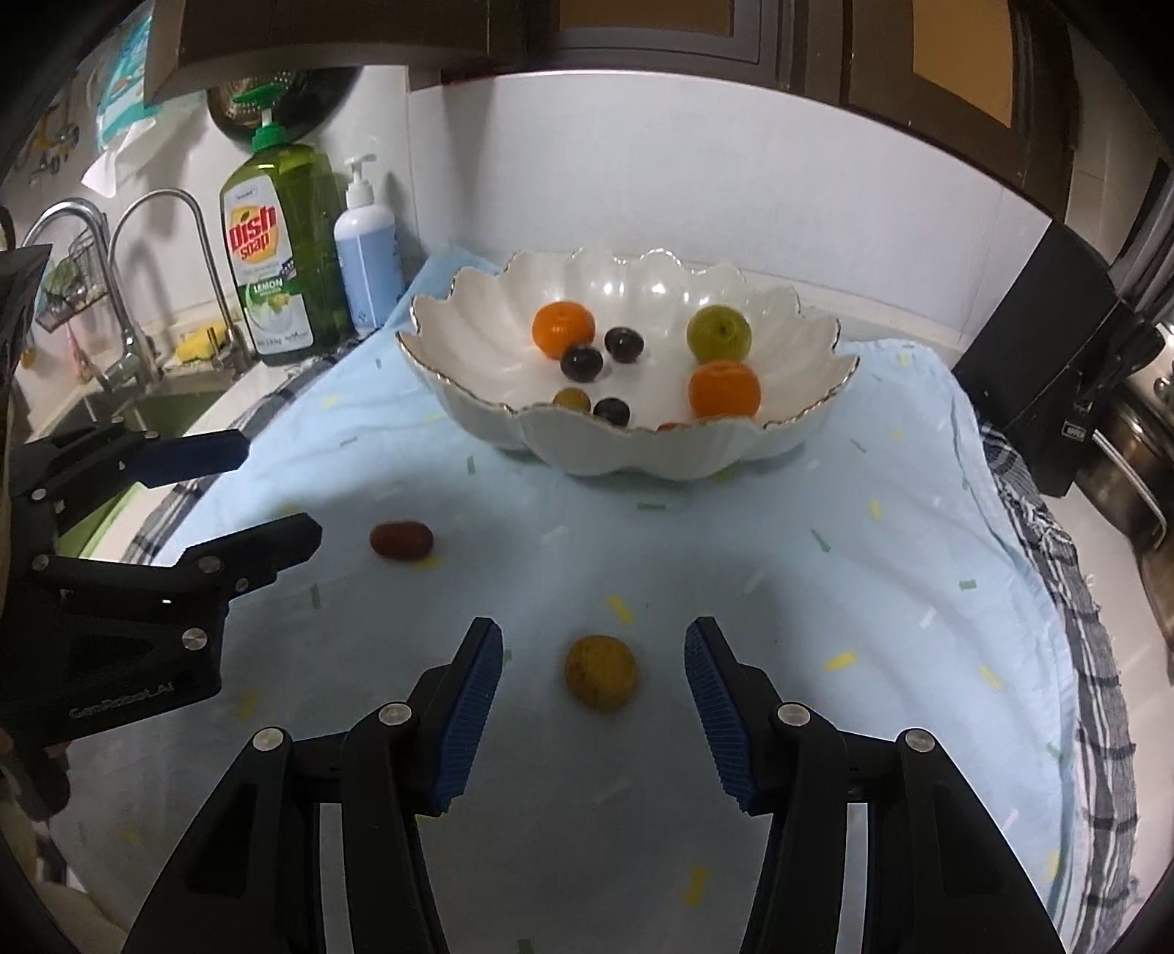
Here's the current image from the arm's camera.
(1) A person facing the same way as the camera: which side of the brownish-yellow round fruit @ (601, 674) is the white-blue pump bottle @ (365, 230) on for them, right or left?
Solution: Left.
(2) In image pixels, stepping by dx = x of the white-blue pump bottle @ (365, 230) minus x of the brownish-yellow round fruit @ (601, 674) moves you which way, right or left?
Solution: Left.
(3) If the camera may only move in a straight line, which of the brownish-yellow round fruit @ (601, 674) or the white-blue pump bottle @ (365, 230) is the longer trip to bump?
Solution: The white-blue pump bottle.
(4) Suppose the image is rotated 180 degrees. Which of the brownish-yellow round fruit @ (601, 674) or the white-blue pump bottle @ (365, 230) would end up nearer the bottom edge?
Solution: The white-blue pump bottle.
